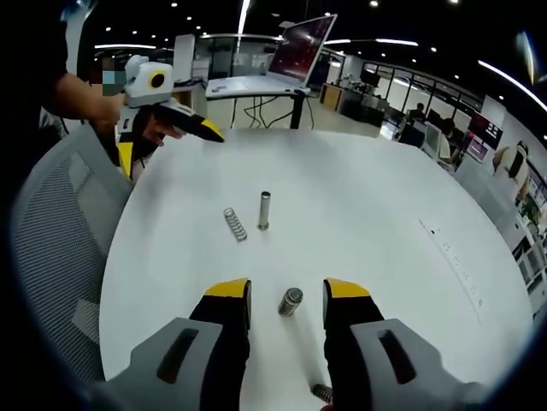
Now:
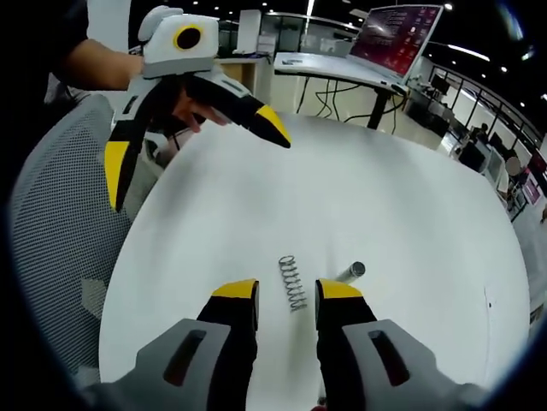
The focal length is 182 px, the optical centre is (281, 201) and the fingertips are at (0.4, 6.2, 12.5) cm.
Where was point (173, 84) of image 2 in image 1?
[145, 111]
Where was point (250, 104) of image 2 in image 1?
[197, 119]
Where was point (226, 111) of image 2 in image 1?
[182, 127]
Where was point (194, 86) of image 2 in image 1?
[159, 112]
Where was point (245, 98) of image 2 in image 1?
[193, 117]
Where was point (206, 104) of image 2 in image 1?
[168, 124]
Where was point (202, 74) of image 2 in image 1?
[165, 103]
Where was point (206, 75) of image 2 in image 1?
[167, 104]
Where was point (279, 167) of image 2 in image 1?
[227, 173]
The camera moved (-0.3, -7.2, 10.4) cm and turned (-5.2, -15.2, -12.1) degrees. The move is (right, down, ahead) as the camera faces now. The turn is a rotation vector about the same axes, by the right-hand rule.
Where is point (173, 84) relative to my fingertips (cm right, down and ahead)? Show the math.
Same point in image 1: (145, 111)
Lens distortion: too large to triangulate
Depth ≈ 13.5 cm
Right of the camera ≈ -11.4 cm
Down from the camera ≈ -12.3 cm
Offset = (right, down, depth) - fingertips = (-11.4, -12.3, 13.5) - (0.4, 6.2, 12.5) = (-11.8, -18.5, 1.0) cm
Between the fingers? no
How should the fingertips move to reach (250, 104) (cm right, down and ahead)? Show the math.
Same point in image 1: (197, 119)
Lens distortion: too large to triangulate
Depth ≈ 15.8 cm
Right of the camera ≈ -3.0 cm
Down from the camera ≈ -9.6 cm
Offset = (right, down, depth) - fingertips = (-3.0, -9.6, 15.8) - (0.4, 6.2, 12.5) = (-3.4, -15.8, 3.3) cm
Between the fingers? no
